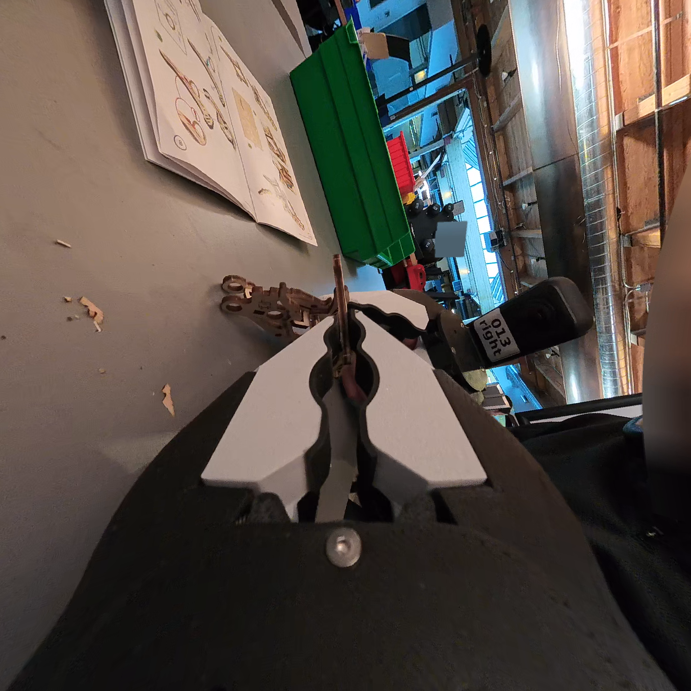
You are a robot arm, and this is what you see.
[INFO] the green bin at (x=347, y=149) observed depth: 40.5 cm
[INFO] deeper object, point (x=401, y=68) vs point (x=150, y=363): Point (x=401, y=68)
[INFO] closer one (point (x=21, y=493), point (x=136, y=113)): Point (x=21, y=493)
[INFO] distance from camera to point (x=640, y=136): 298.2 cm
